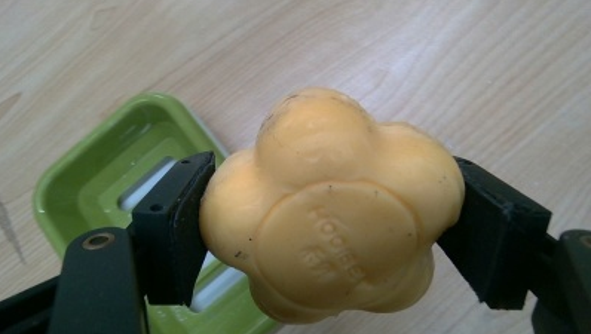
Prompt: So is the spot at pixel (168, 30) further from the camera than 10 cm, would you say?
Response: yes

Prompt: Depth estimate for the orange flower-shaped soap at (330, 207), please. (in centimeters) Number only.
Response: 6.0

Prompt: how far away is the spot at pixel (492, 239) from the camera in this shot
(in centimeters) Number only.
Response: 7.0

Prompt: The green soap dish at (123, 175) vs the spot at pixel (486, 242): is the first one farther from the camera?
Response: yes

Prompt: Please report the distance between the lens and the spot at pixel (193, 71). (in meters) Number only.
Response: 0.200

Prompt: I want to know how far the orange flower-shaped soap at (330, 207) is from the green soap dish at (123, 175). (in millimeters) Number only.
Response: 162

